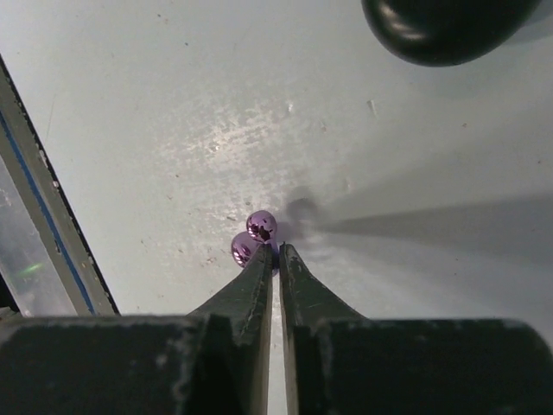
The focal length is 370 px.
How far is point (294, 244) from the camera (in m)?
0.164
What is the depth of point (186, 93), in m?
0.173
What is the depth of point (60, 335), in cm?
3.3
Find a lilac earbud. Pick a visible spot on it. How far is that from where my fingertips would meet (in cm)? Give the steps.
Where the fingertips would meet: at (276, 251), depth ≈ 14.9 cm
Lilac earbud: at (260, 220), depth ≈ 16.0 cm
Ahead = object depth - fingertip depth = 16.0 - 14.9 = 1.1 cm
Right of the fingertips ≈ -0.7 cm
Down from the fingertips ≈ -1.2 cm
Total distance = √(ahead² + right² + down²) = √(1.1² + (-0.7)² + (-1.2)²) = 1.8 cm
